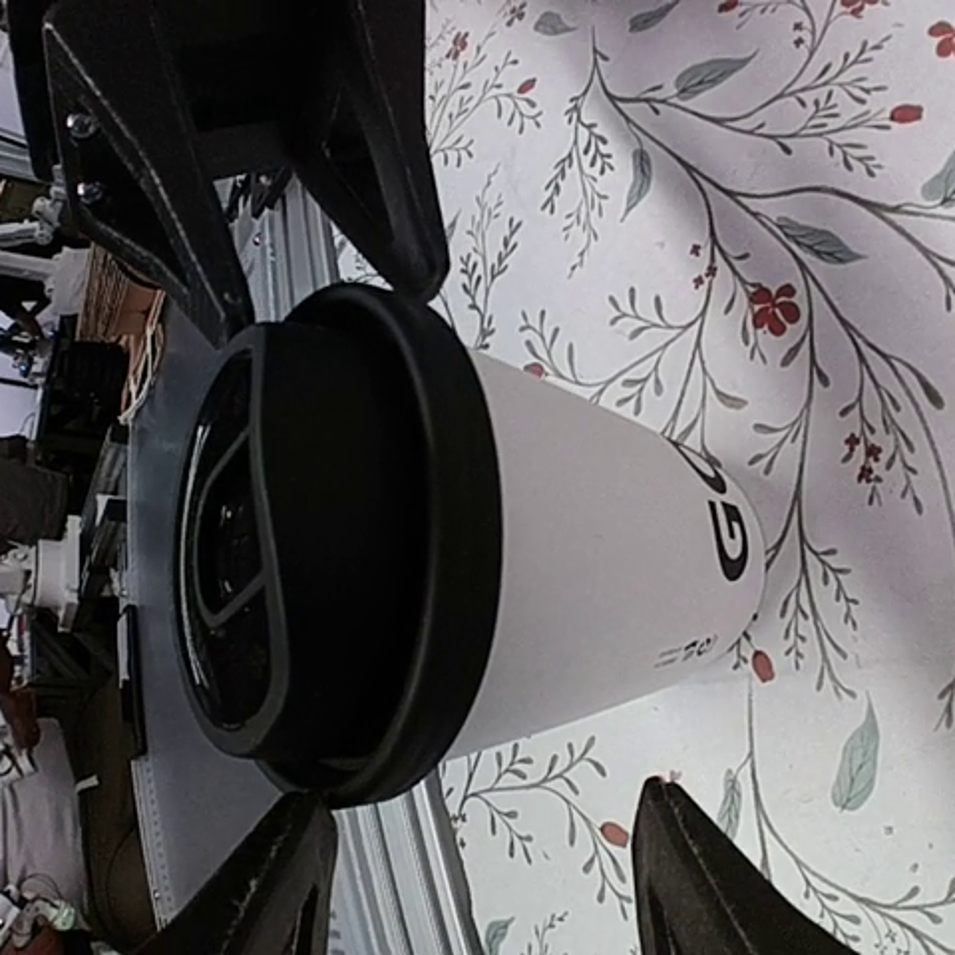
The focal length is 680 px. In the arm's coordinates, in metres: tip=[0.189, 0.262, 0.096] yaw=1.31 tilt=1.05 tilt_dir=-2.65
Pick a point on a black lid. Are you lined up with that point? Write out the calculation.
Black lid: pixel (341, 526)
Going straight down, the gripper lands at: (759, 733)
Gap right in the picture ≈ 0.005 m (measured parallel to the ground, though from here the point appears left of the landing spot)
Gap up in the picture ≈ 0.042 m
Picture right, in the arm's axes = (cos(yaw), sin(yaw)) = (cos(1.31), sin(1.31)) = (0.258, 0.966)
Picture up, in the arm's axes = (-sin(yaw), cos(yaw)) = (-0.966, 0.258)
Move = gap right × picture right + gap up × picture up = 0.005 × (0.258, 0.966) + 0.042 × (-0.966, 0.258) = (-0.039, 0.016) m
Goal = tip + move = (0.189, 0.262) + (-0.039, 0.016) = (0.150, 0.278) m
Distance to move = √((-0.039)² + 0.016²) = 0.042 m
Lined up (within 0.02 m)? 0.042 ≥ 0.02, so no
